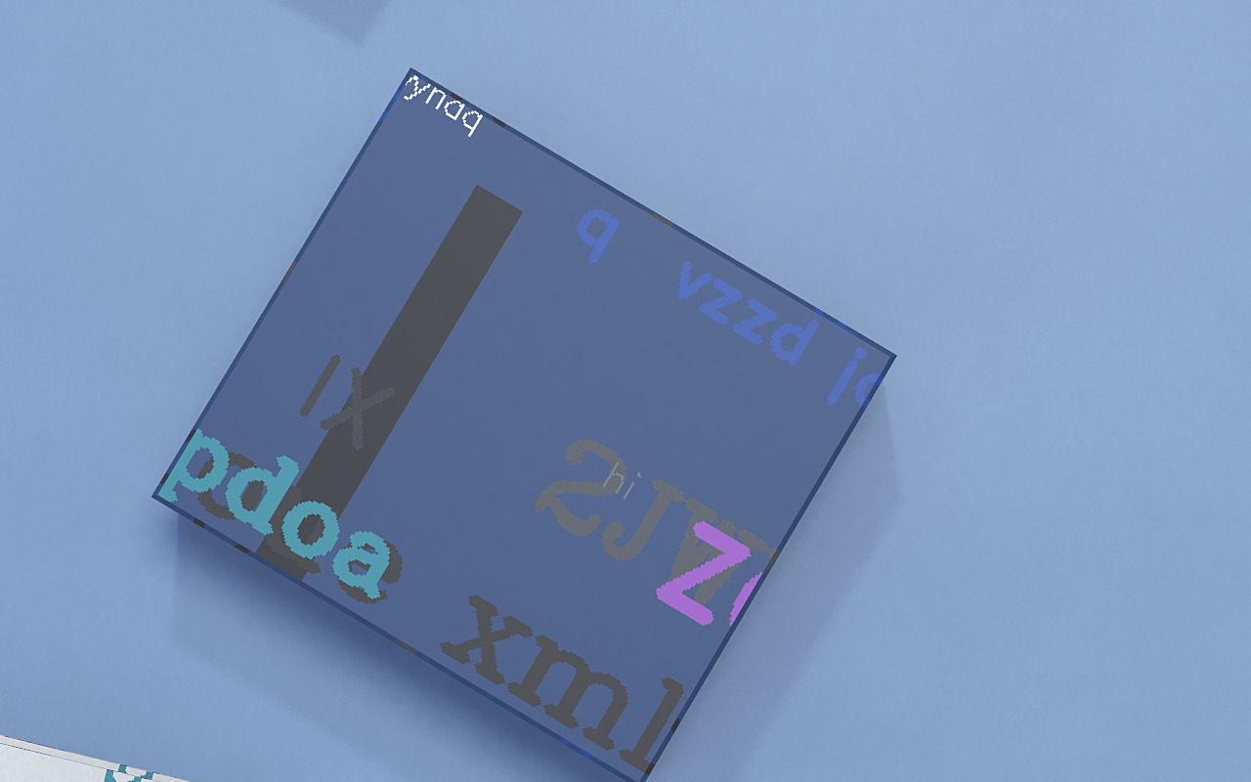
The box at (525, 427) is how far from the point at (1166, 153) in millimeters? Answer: around 111 millimeters
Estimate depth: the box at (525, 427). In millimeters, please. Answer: around 428 millimeters
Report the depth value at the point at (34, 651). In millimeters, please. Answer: around 454 millimeters
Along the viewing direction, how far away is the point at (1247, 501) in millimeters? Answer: around 455 millimeters
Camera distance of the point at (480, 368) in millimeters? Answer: around 428 millimeters
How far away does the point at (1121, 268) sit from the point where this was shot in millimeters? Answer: around 457 millimeters
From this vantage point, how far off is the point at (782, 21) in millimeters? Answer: around 460 millimeters
